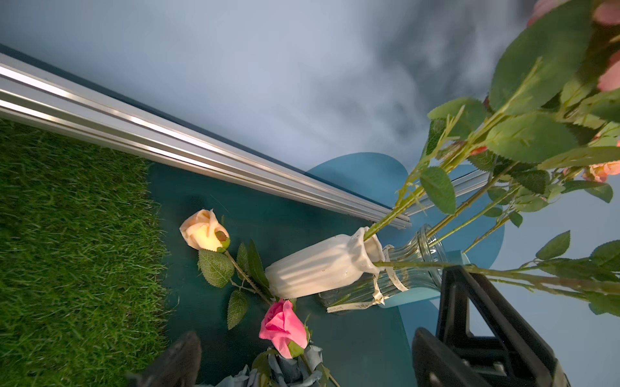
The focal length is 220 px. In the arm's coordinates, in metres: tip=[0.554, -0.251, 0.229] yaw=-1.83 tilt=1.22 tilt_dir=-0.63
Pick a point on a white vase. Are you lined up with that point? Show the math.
White vase: at (325, 266)
Where the gripper would land if lowered straight down: (166, 350)
Error right in the picture ≈ 0.113 m
Error up in the picture ≈ 0.078 m
Picture right, in the arm's axes = (cos(yaw), sin(yaw)) = (cos(-1.83), sin(-1.83)) = (-0.256, -0.967)
Picture up, in the arm's axes = (-sin(yaw), cos(yaw)) = (0.967, -0.256)
Move = error right · picture right + error up · picture up = 0.113 · (-0.256, -0.967) + 0.078 · (0.967, -0.256) = (0.046, -0.129) m
Target = tip + move = (0.554, -0.251) + (0.046, -0.129) = (0.600, -0.380) m
Distance to move = √(0.046² + (-0.129)²) = 0.137 m
Lined up (within 0.02 m)? 0.137 ≥ 0.02, so no
